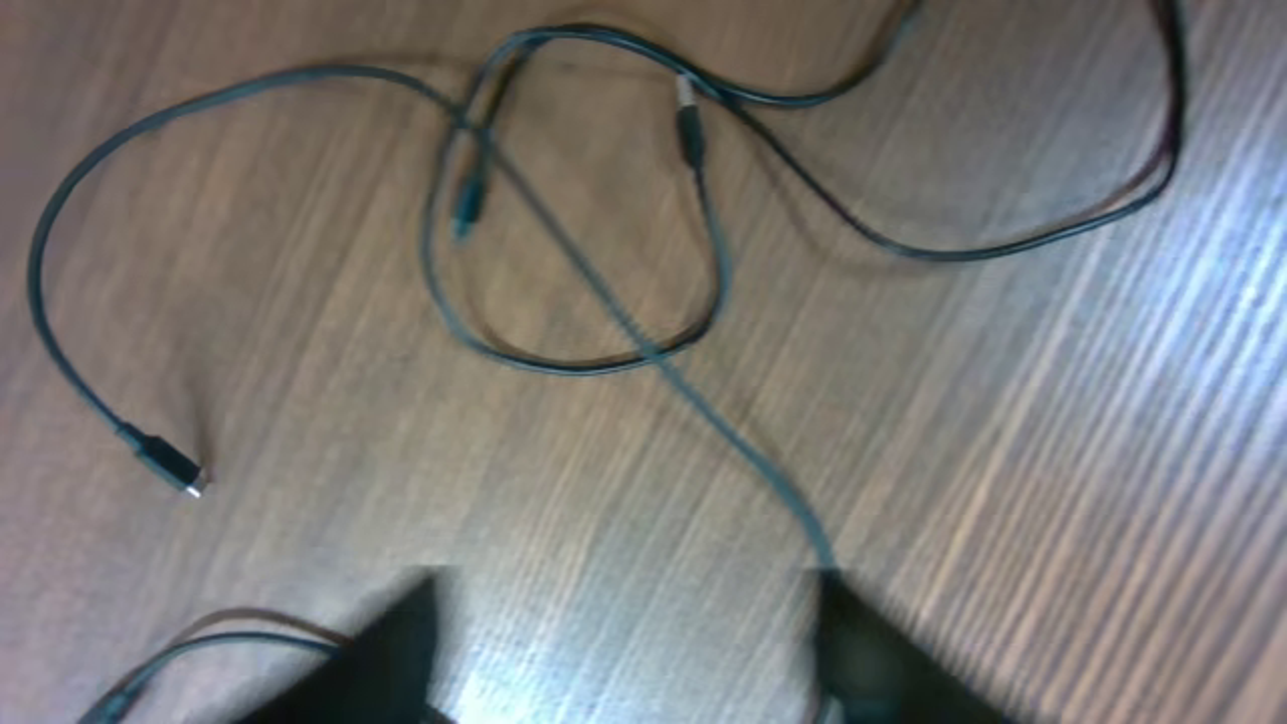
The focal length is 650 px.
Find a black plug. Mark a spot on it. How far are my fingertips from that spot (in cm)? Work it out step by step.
Where the fingertips would meet: at (635, 599), depth ~ 9.5 cm
Black plug: at (157, 453), depth ~ 26.3 cm
Forward = object depth - fingertip depth = 26.3 - 9.5 = 16.8 cm
Right of the fingertips ~ -19.5 cm
Down from the fingertips ~ 0.3 cm
Total distance = sqrt(forward**2 + right**2 + down**2) = sqrt(16.8**2 + (-19.5)**2 + 0.3**2) = 25.7 cm
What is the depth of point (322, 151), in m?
0.268
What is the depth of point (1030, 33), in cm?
23.1
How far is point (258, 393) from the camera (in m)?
0.273
